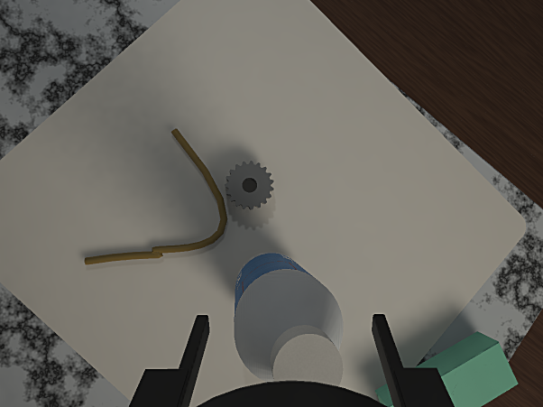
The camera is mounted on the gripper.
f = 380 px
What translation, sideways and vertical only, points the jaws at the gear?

left by 1.4 inches / up by 0.2 inches

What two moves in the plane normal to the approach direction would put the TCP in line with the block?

right by 6.2 inches / down by 6.2 inches

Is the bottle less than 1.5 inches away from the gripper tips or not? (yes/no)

yes

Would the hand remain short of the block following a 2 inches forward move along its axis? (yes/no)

yes

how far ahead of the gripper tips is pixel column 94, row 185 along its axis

7.1 inches

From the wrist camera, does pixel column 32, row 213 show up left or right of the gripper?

left

